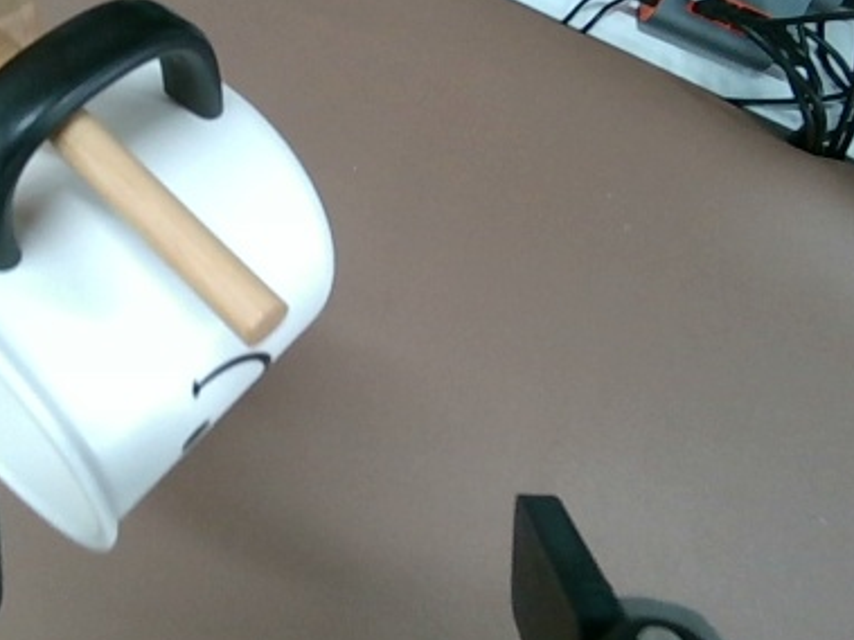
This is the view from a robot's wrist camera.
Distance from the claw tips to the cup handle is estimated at 9.7 cm.
